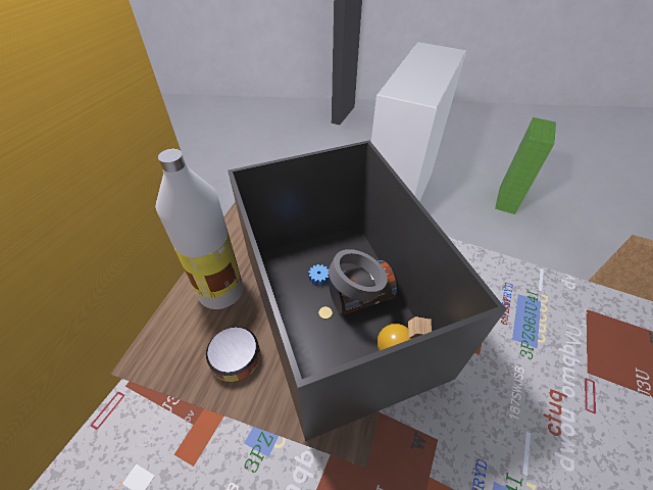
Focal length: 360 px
Estimate the distance between the camera and the block seen at (418, 327). around 55.5 cm
Estimate the distance between the camera and point (254, 228). around 70.5 cm
Estimate the distance between the camera and the bottle seen at (198, 232). around 52.3 cm
Estimate the distance between the camera and the gear seen at (318, 275). around 70.5 cm
Estimate the distance between the camera and point (256, 444). around 52.8 cm
Estimate the distance between the camera and point (365, 242). around 78.5 cm
